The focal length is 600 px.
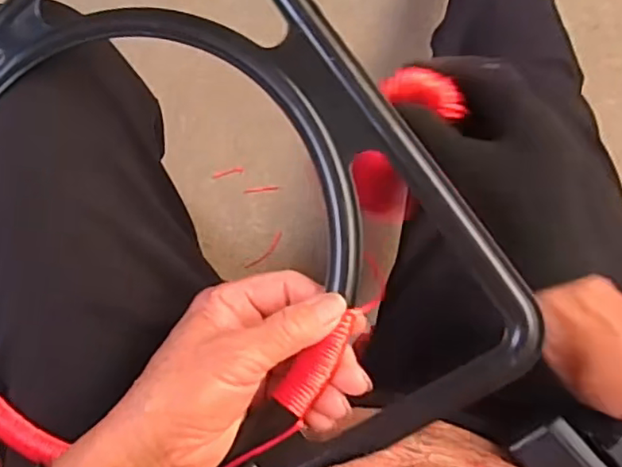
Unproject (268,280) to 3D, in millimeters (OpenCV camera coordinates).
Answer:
(-26, 26, 325)

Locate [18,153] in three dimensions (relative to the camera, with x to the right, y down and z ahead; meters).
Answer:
(-0.183, -0.049, 0.343)

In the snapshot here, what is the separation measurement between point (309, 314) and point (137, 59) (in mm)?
627

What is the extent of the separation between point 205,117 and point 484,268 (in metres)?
0.61

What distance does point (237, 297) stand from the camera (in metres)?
0.32

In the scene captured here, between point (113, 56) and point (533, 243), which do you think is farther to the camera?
point (113, 56)

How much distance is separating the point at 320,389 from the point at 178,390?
2.96 inches

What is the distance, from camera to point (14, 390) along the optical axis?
33.4 cm

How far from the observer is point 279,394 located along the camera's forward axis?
12.42 inches

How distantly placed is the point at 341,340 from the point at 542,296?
0.10 metres

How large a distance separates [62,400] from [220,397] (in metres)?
0.12

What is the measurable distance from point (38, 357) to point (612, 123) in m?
0.80

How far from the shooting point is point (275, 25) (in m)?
0.90

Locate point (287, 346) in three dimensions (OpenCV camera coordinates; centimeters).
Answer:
(-1.5, 5.5, 29.0)

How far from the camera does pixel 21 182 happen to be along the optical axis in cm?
34.4

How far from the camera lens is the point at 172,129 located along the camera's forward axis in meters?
0.84

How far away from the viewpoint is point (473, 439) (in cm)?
34.9

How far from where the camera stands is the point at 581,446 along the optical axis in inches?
12.55

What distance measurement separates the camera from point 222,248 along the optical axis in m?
0.84
